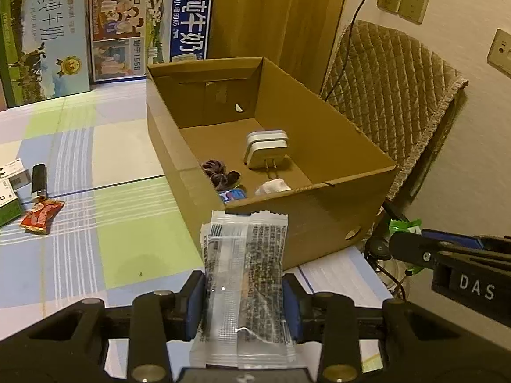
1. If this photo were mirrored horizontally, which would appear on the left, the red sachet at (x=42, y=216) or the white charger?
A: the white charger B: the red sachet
A
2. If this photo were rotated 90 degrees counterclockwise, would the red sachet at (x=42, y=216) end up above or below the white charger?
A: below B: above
A
